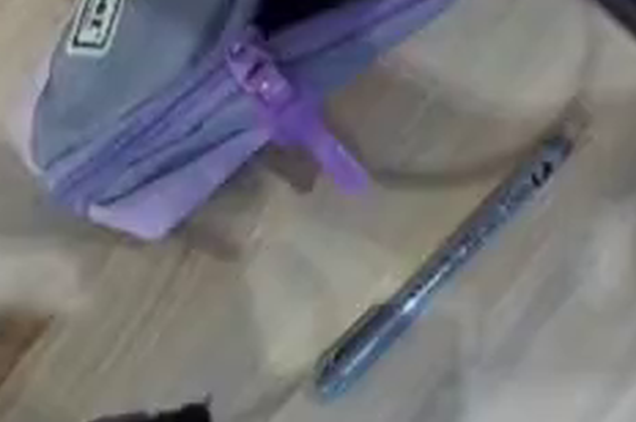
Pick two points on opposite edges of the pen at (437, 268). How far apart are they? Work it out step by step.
Actual span ≈ 14.4 cm
Opposite edges: (318, 389), (569, 137)
Apparent span = sqrt((569 - 318)^2 + (389 - 137)^2) = 356 px
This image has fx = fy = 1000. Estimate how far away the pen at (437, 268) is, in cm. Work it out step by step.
Distance = focal length * actual span / apparent span = 1000 * 14.4 / 356 = 40.4 cm
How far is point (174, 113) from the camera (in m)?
0.292
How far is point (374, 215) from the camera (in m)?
0.397
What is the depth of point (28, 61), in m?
0.369
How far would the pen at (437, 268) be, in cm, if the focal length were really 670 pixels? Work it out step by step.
Distance = focal length * actual span / apparent span = 670 * 14.4 / 356 = 27.1 cm
